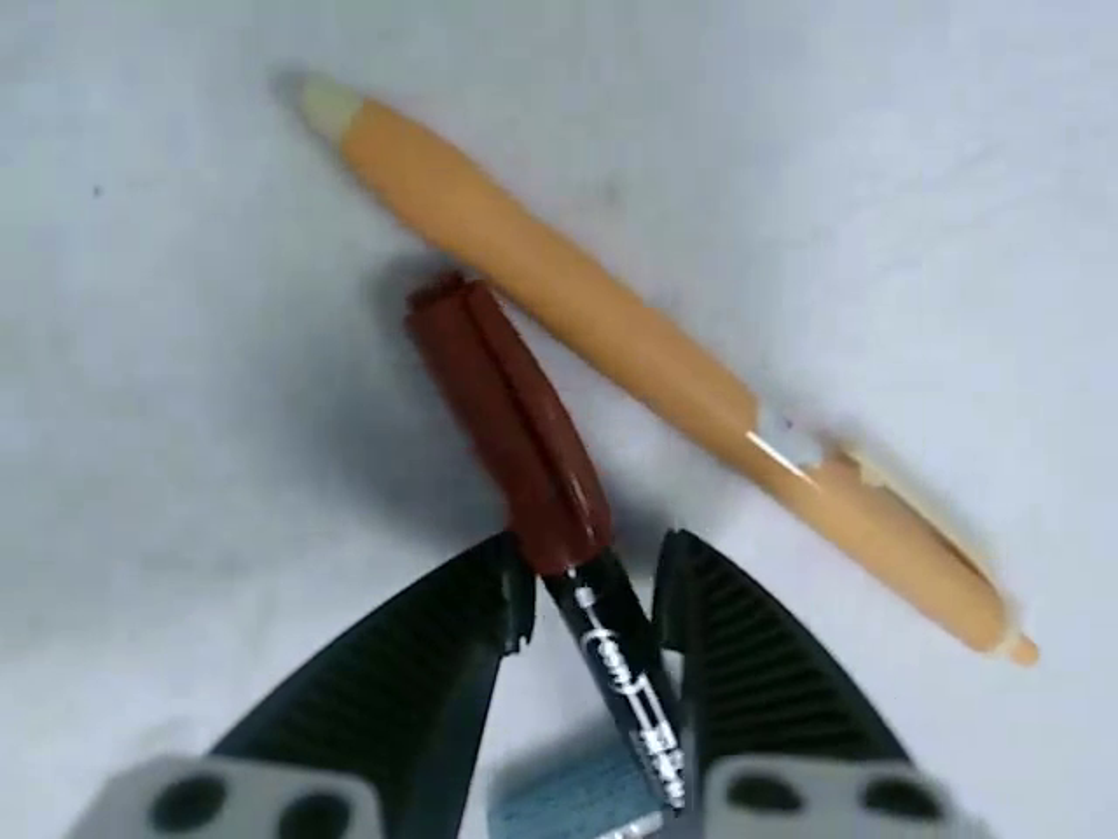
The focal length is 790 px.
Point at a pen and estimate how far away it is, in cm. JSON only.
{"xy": [421, 175], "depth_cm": 10.5}
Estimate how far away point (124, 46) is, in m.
0.10
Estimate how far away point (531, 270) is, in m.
0.11
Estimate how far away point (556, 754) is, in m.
0.16
